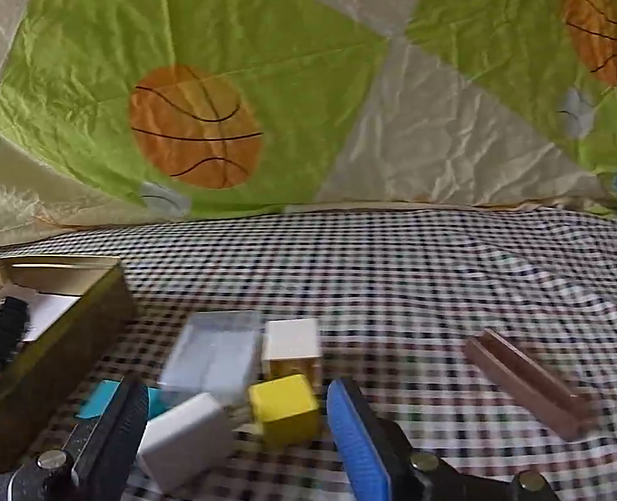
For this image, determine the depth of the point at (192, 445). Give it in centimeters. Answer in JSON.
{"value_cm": 16.0}
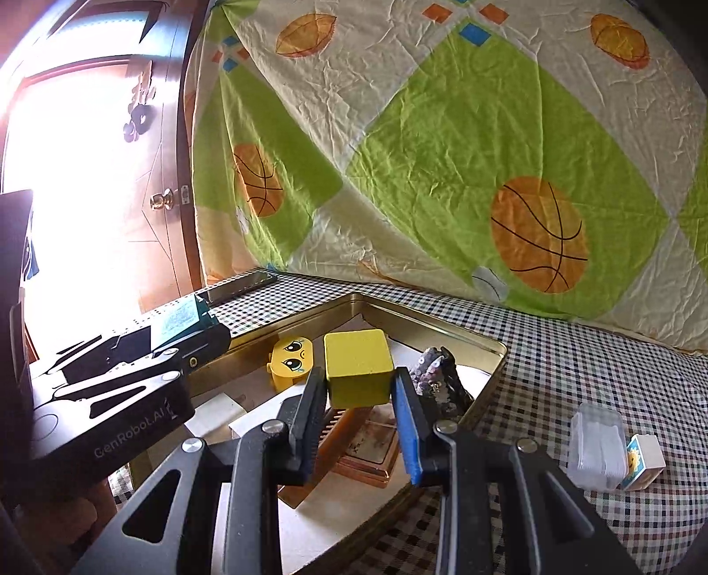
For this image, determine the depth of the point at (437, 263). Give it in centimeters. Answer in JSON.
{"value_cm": 41.7}
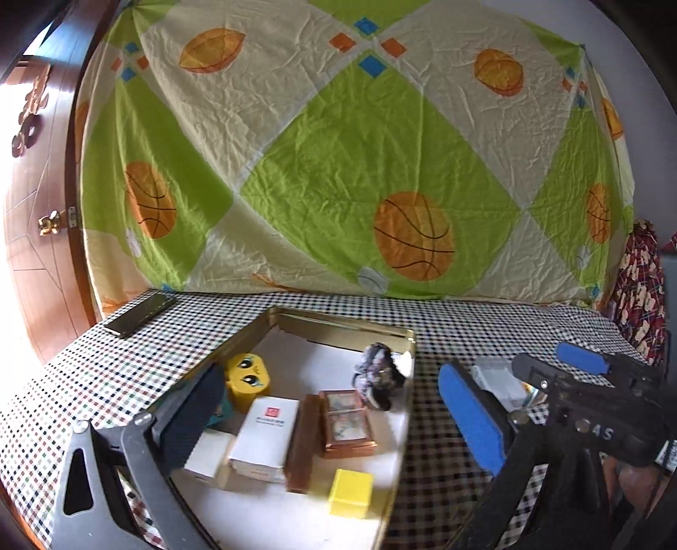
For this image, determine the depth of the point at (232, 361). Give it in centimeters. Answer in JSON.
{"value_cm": 25.0}
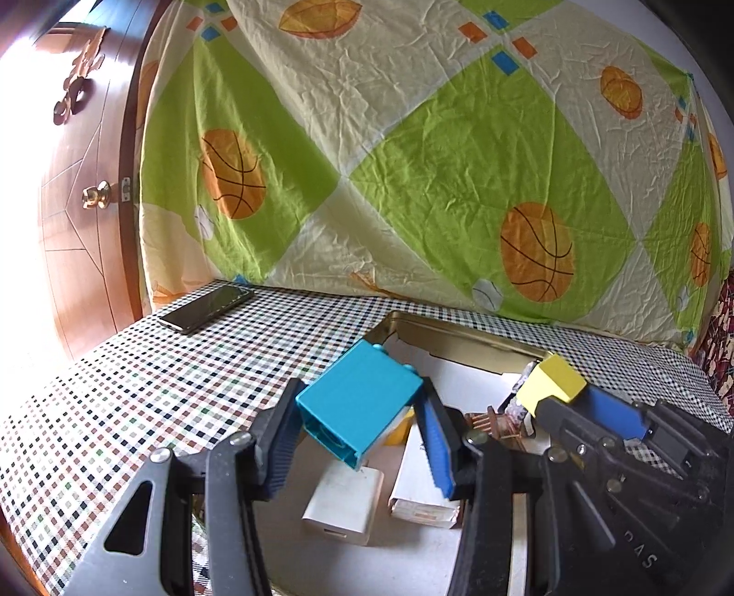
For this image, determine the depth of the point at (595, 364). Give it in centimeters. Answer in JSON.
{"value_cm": 32.2}
